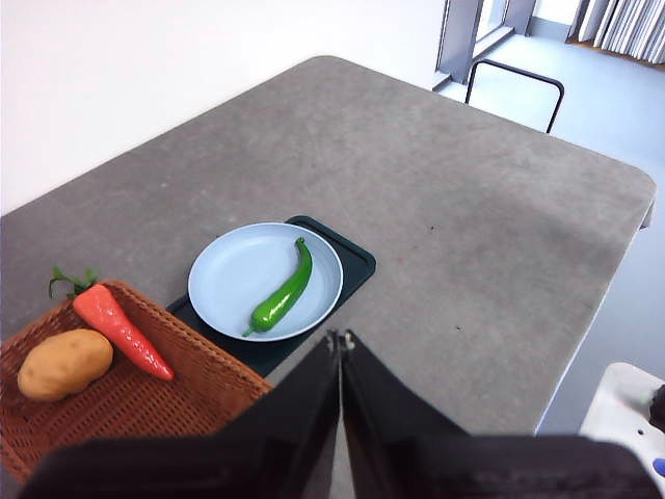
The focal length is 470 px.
### Farther one, point column 638, row 203 or the black tray at column 351, row 261?
point column 638, row 203

### Camera distance of the blue plate at column 223, row 281 (centimeters)?
64.8cm

### Hey, which is nearer the camera, point column 564, row 176 or point column 568, row 267?
point column 568, row 267

### Find the depth of point column 377, row 299. (Unit: centimeters)
63.2cm

